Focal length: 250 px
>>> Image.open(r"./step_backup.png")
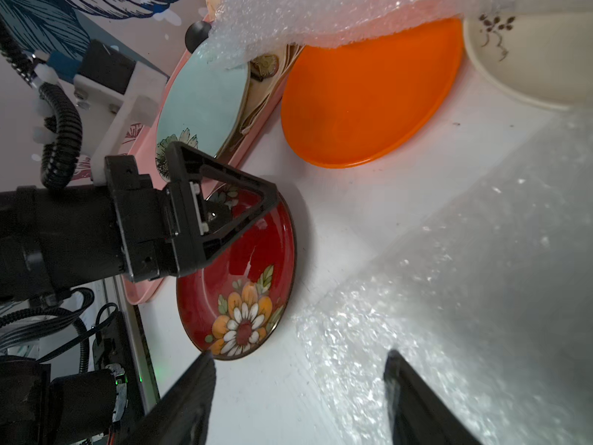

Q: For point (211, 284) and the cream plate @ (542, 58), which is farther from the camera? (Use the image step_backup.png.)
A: point (211, 284)
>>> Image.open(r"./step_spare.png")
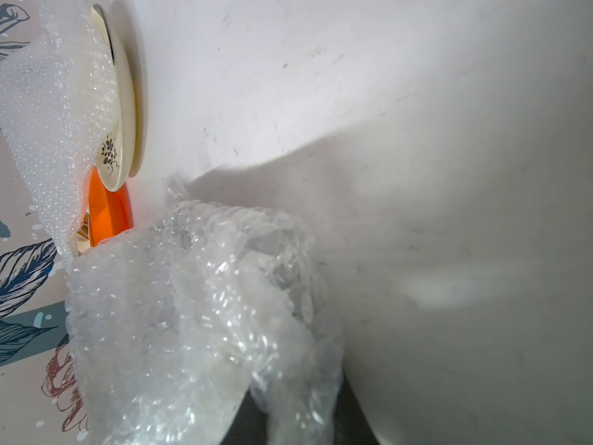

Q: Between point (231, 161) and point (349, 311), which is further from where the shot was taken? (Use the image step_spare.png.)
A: point (231, 161)
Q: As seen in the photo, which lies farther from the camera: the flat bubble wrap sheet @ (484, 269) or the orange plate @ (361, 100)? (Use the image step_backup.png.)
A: the orange plate
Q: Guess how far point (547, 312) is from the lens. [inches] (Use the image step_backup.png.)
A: about 4.9 in
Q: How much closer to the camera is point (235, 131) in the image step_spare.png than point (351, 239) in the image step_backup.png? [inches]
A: 2.9 in
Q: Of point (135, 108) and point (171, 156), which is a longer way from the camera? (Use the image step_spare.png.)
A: point (135, 108)
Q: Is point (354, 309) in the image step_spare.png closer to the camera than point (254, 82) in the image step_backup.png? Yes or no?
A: yes
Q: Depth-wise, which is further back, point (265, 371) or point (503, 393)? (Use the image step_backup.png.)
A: point (265, 371)
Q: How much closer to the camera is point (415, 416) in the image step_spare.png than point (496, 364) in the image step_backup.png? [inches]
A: 2.1 in
